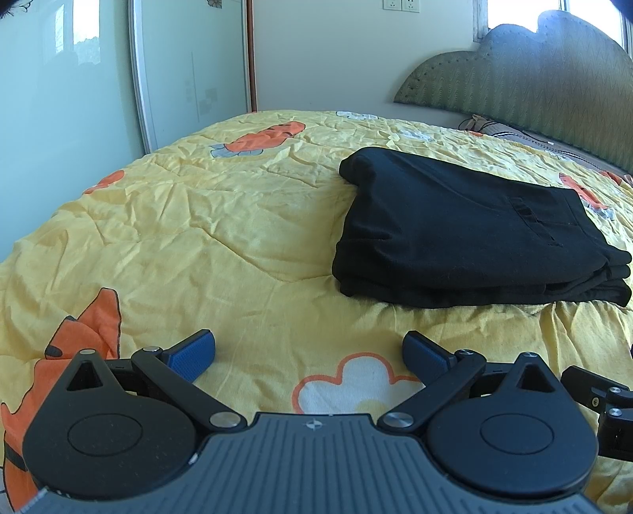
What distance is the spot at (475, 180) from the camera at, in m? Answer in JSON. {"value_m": 0.262}
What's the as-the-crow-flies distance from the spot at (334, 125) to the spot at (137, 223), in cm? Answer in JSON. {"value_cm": 43.7}
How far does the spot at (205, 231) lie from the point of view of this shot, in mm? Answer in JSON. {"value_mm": 229}
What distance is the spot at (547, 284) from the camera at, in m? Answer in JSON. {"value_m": 0.150}
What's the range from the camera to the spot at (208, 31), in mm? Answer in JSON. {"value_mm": 868}
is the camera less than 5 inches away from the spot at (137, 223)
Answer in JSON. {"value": false}
